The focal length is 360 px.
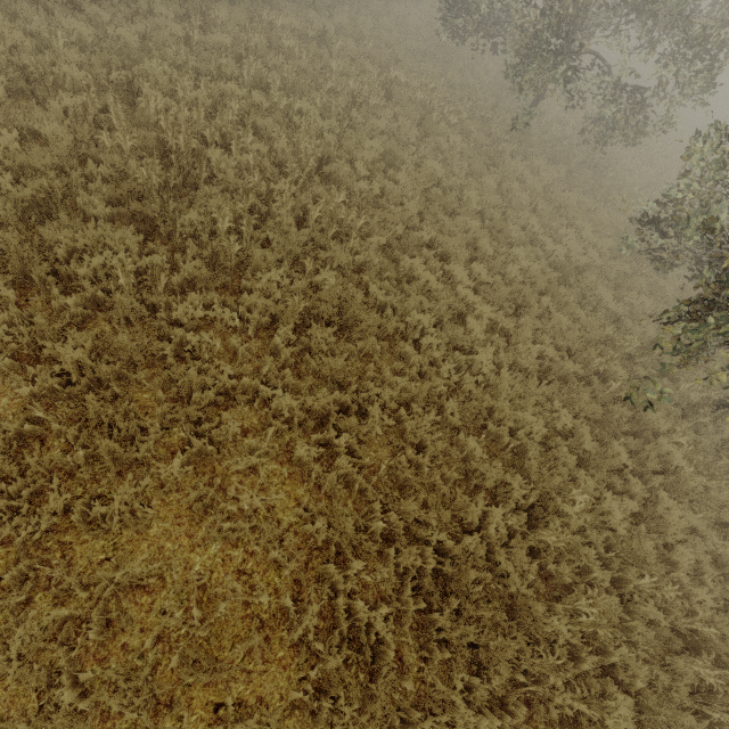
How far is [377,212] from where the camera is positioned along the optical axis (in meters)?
8.32

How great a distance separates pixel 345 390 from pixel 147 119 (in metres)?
6.96

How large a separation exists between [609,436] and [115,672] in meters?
8.74

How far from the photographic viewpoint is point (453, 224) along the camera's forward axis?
355 inches

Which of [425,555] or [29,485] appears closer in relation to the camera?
[29,485]

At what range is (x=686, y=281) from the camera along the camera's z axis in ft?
42.6

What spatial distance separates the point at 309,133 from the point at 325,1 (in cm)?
1049

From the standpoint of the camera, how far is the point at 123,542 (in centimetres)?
407

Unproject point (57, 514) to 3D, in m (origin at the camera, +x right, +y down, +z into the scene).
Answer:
(-3.23, 1.58, 3.83)

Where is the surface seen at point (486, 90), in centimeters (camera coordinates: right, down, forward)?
(580, -1298, 1727)

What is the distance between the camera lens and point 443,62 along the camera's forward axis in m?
16.7

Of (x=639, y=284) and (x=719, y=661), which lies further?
(x=639, y=284)

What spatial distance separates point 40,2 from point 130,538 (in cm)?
1215

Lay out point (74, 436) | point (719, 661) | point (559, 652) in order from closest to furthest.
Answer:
point (74, 436)
point (559, 652)
point (719, 661)

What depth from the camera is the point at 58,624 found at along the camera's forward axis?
3.57 m

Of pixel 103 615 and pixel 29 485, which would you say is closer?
pixel 103 615

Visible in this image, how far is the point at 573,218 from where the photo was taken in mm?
12484

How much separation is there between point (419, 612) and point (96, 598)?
3.68 metres

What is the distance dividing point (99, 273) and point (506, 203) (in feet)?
35.6

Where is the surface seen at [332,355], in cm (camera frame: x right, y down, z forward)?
(-57, -15, 640)

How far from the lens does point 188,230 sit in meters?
6.42

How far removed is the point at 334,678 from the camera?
4094 mm

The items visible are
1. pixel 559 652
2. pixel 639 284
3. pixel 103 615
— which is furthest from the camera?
pixel 639 284
